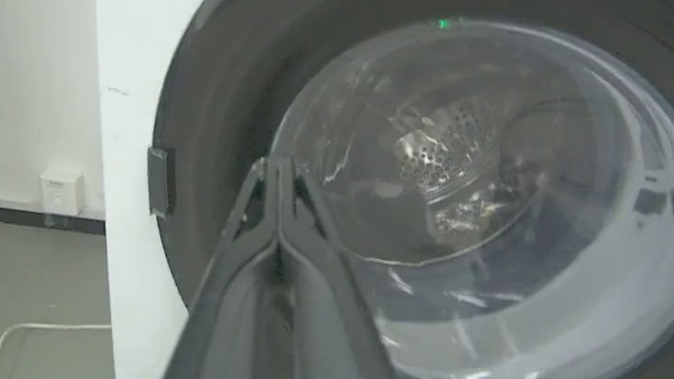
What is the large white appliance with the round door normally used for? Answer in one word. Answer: Laundry
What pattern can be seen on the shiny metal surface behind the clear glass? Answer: It is dotted with many small round holes.
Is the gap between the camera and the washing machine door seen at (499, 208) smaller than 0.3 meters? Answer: nope
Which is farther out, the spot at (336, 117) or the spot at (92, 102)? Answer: the spot at (92, 102)
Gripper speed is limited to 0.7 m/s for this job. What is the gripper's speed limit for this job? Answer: 0.7 m/s
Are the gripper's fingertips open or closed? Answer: Closed, or nearly so
